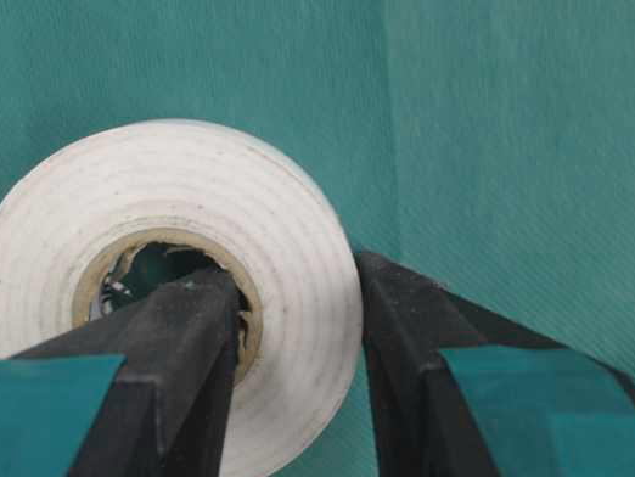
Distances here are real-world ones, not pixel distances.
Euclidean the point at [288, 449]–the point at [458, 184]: 0.066 m.
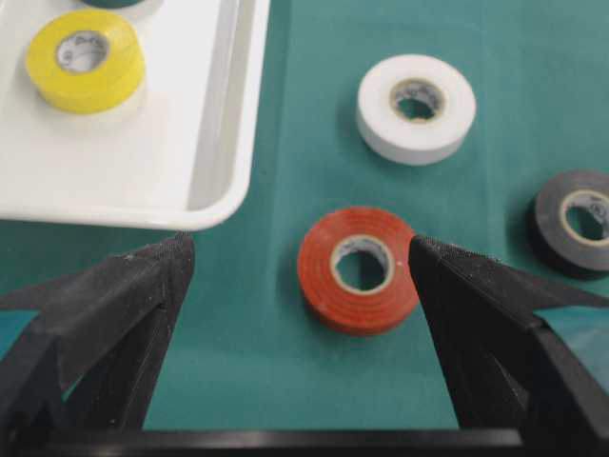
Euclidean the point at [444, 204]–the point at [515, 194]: 0.047 m.
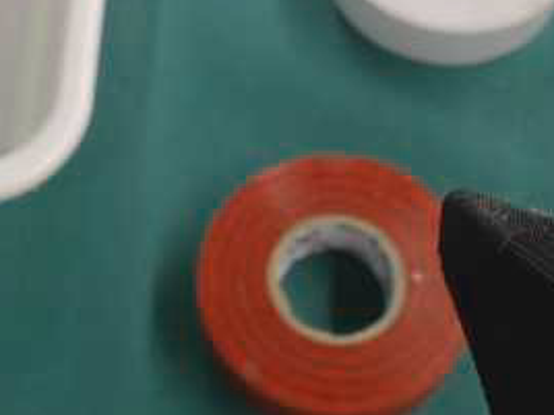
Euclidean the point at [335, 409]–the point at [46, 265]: 0.093 m.
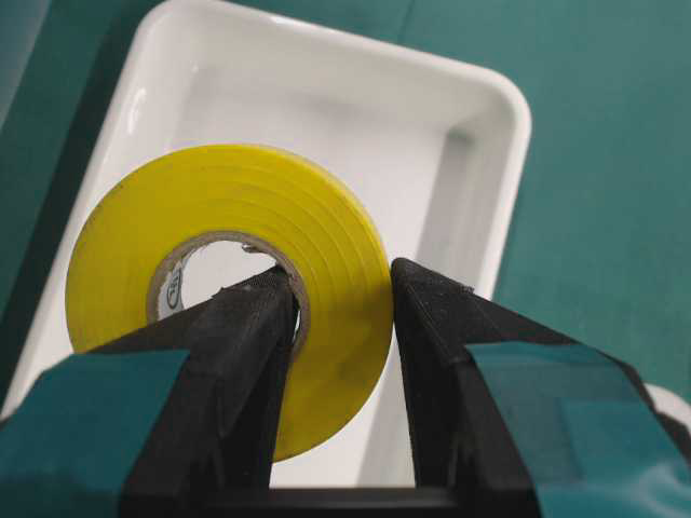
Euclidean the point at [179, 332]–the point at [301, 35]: 0.307 m.
